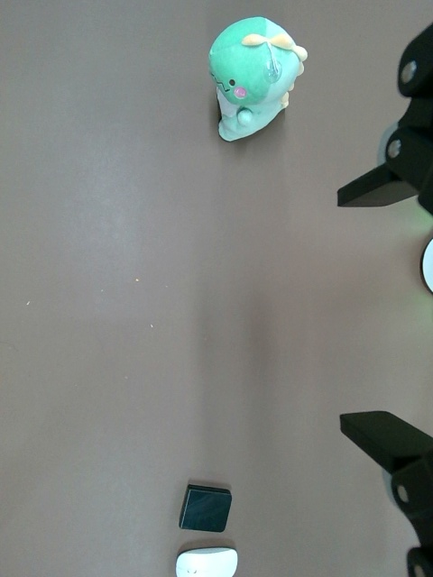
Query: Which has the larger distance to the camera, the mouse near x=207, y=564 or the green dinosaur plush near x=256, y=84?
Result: The mouse.
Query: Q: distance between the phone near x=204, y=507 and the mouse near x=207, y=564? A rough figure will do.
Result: 11 cm.
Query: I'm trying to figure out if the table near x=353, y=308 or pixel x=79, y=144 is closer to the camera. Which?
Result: Pixel x=79, y=144.
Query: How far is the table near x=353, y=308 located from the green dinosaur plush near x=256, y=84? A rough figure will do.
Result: 44 cm.
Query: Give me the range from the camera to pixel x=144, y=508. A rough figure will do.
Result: 62 cm.
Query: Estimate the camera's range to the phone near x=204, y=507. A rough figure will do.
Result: 62 cm.
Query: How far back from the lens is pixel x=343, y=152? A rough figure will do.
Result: 66 cm.
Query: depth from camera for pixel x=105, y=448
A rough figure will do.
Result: 60 cm.
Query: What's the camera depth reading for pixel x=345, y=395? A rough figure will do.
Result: 68 cm.
